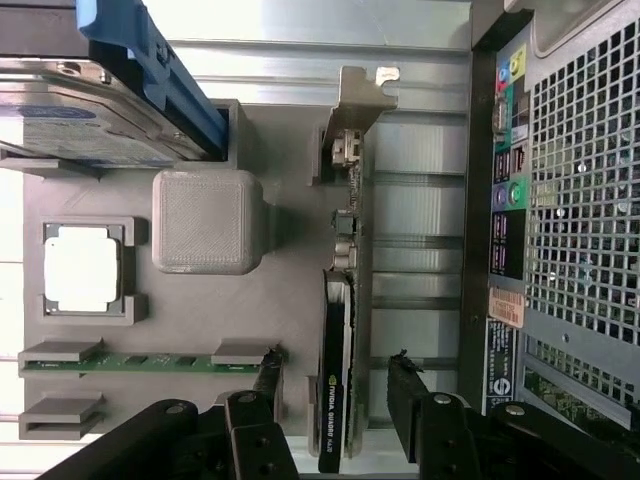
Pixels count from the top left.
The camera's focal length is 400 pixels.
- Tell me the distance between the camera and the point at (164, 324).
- roughly 0.245m
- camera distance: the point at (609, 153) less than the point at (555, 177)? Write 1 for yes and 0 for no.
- 1
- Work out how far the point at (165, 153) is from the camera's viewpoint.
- roughly 0.190m
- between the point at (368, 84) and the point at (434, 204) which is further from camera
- the point at (434, 204)
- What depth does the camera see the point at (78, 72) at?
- roughly 0.099m
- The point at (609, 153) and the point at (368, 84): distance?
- roughly 0.096m
